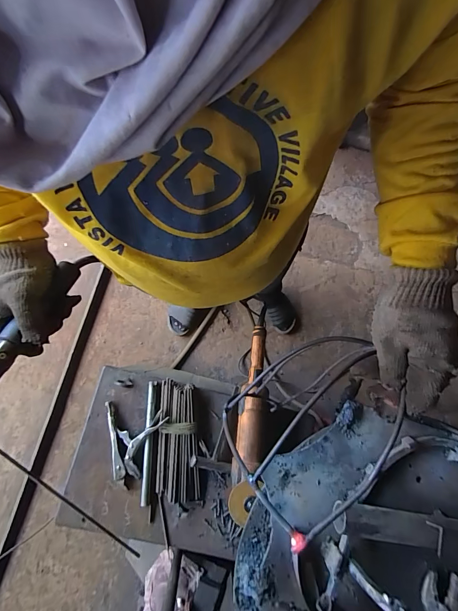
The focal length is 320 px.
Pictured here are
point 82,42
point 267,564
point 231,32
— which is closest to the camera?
point 231,32

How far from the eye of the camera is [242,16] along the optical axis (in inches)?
4.55

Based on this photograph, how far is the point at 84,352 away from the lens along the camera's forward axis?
4.034 ft

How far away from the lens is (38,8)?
5.06 inches

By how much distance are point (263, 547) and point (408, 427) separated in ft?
0.79

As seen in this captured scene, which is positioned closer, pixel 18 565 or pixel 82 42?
pixel 82 42

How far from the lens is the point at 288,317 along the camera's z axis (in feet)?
4.14

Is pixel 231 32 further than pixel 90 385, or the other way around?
pixel 90 385

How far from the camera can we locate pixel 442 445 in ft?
1.37

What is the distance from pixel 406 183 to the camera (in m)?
0.30

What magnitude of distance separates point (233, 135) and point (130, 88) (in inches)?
3.17

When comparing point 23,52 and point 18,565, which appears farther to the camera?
point 18,565

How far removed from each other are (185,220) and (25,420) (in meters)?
1.27

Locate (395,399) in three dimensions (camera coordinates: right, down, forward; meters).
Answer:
(0.160, 0.089, 0.307)

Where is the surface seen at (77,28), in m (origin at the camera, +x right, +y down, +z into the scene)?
(-0.066, -0.120, 0.137)

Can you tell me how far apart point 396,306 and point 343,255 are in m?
1.12

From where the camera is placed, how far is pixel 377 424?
42.2 centimetres

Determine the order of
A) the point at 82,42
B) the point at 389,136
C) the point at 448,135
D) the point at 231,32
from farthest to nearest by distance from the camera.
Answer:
the point at 389,136
the point at 448,135
the point at 82,42
the point at 231,32

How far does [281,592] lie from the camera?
397 mm

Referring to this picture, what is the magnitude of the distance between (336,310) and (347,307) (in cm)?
4.7

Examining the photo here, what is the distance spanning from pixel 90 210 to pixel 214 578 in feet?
3.43

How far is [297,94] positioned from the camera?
0.17 metres

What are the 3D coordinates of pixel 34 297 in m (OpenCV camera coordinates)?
(-0.228, -0.011, 0.384)
